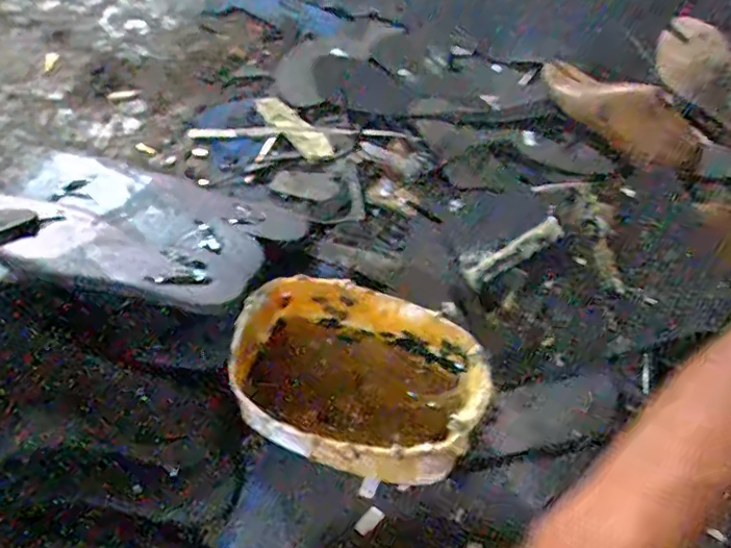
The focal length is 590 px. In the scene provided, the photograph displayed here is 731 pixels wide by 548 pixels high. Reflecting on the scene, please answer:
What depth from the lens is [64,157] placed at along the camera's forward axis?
605 mm

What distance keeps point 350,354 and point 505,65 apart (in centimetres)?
49.4

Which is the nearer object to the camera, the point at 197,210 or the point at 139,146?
the point at 197,210

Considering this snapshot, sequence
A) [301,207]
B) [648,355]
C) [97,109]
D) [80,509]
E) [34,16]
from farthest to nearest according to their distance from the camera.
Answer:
[34,16], [97,109], [301,207], [648,355], [80,509]

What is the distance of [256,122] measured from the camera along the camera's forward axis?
727 mm

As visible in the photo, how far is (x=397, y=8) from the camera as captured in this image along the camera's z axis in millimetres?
806

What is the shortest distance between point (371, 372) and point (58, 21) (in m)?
0.662

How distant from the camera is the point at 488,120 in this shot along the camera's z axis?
30.22 inches

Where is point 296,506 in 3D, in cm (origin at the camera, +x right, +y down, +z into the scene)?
(-5.9, 19.8, 50.2)

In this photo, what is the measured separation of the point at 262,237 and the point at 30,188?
233mm

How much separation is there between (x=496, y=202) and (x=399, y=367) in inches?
9.28

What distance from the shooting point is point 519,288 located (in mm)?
590

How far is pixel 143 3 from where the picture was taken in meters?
0.824

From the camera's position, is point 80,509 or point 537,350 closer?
point 80,509

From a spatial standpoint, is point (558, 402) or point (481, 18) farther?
point (481, 18)

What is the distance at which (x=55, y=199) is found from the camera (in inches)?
22.51

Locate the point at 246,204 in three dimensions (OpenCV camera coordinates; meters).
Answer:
(-0.127, -0.074, 0.628)

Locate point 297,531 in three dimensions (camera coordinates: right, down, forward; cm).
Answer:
(-5.7, 21.6, 49.6)

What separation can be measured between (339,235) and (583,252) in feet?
0.834

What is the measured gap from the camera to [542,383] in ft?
1.880

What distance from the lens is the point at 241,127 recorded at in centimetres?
72.6

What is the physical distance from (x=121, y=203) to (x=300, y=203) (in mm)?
185

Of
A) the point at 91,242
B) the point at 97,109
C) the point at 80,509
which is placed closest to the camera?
the point at 80,509
